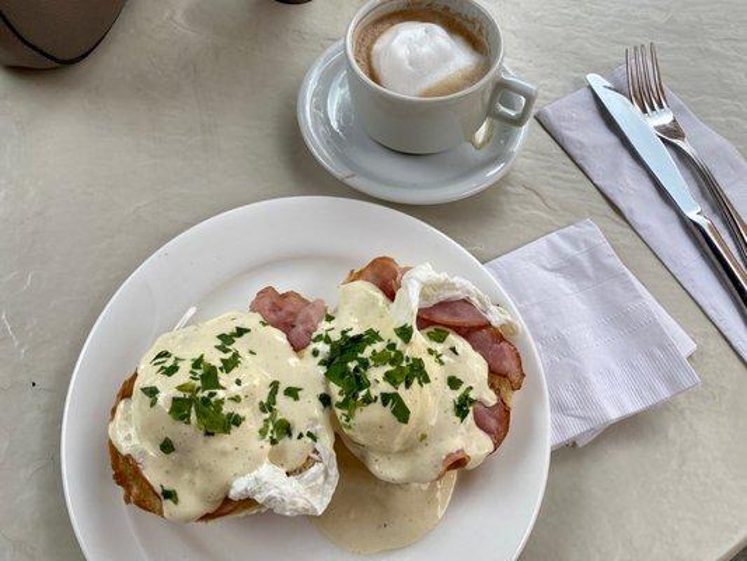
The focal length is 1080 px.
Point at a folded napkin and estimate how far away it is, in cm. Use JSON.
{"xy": [594, 333], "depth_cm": 61.5}
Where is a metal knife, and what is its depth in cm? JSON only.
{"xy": [670, 181], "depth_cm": 66.7}
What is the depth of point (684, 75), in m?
0.73
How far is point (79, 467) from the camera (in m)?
0.53
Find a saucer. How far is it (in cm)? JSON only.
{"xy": [384, 161], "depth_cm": 64.8}
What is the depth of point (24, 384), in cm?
59.2
